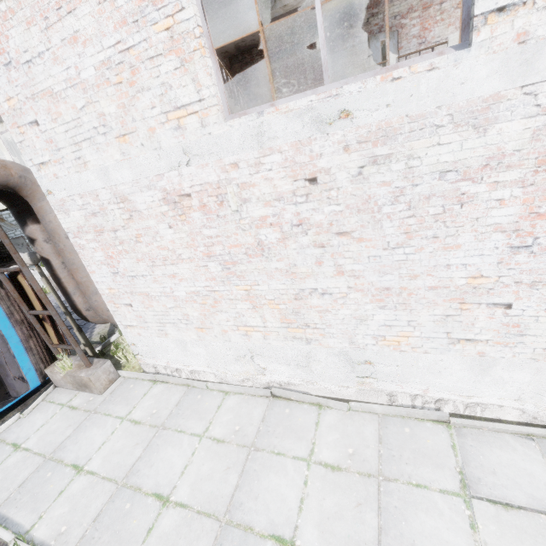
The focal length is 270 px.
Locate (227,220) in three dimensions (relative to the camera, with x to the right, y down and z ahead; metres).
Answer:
(-0.68, -0.78, 4.07)

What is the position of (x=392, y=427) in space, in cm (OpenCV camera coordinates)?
(192, 248, 437)

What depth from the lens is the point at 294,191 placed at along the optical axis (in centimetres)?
354

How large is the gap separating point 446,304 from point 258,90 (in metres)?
11.3

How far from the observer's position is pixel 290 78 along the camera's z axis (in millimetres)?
10641

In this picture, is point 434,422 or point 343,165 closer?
point 343,165

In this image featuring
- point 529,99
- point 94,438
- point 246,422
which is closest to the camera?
point 529,99

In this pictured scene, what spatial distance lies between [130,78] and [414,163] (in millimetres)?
3697

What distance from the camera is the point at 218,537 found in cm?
360

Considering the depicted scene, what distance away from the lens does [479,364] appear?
12.6 ft

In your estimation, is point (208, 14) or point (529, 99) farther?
point (208, 14)

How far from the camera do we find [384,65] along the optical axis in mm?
9258

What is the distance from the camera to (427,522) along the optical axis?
3.28 meters

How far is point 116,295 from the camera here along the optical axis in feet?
19.1

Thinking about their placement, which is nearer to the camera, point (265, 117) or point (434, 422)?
point (265, 117)

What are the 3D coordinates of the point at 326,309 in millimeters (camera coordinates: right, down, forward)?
(827, 562, 4234)

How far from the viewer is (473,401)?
163 inches

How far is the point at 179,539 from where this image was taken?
3.67 m

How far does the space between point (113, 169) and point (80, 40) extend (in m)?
1.58

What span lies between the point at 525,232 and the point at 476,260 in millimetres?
511

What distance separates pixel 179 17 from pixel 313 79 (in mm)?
9018

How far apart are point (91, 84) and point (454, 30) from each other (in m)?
10.8

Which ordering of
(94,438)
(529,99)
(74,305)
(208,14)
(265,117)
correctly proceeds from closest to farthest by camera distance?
(529,99), (265,117), (208,14), (94,438), (74,305)
